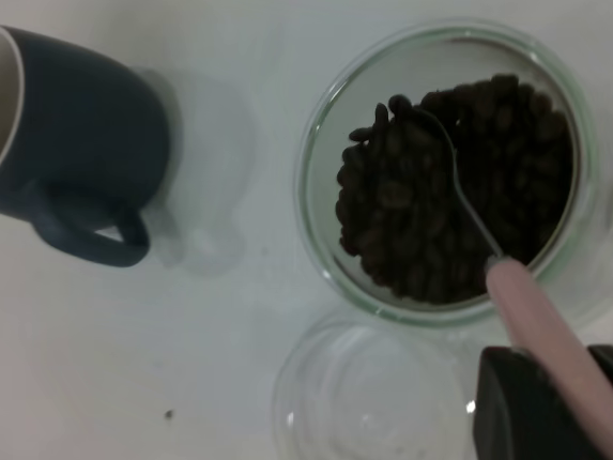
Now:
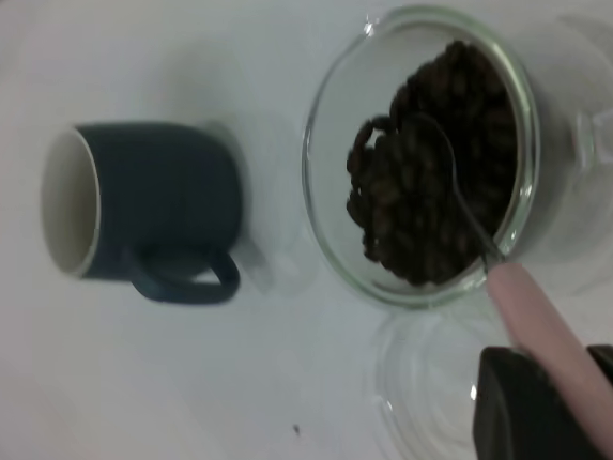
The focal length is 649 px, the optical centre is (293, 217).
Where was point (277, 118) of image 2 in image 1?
[232, 87]
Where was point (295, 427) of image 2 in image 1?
[168, 413]
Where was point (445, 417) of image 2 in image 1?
[348, 434]
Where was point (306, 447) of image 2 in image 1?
[176, 439]
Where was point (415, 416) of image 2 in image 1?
[314, 428]
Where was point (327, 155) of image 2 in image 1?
[333, 145]
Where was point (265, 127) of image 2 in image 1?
[215, 94]
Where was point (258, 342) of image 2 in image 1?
[146, 318]
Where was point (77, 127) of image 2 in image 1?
[7, 29]
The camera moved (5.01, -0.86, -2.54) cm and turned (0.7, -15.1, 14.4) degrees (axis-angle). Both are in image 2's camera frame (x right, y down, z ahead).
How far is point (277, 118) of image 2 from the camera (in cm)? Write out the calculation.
Same point in image 1: (232, 87)
Lens distortion: small
Corrected for the turn = (232, 87) rotated by (-0.7, 15.1, -14.4) degrees = (373, 92)
Shift in x = 373 - 277 = 96 px
Pixels from centre = 373 - 293 = 80 px
Depth = (focal length * move right - pixels from centre * move ahead) / shift = (649 * 5.01 - 80 * (-2.54)) / 96 = (3251.49 - (-203.2)) / 96 = 3454.69 / 96 = 36.0 cm
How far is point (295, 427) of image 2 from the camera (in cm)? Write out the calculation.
Same point in image 1: (168, 413)
Lens distortion: small
Corrected for the turn = (168, 413) rotated by (-0.7, 15.1, -14.4) degrees = (392, 424)
Shift in x = 392 - 295 = 97 px
Pixels from centre = 392 - 293 = 99 px
Depth = (focal length * move right - pixels from centre * move ahead) / shift = (649 * 5.01 - 99 * (-2.54)) / 97 = (3251.49 - (-251.46)) / 97 = 3502.95 / 97 = 36.1 cm
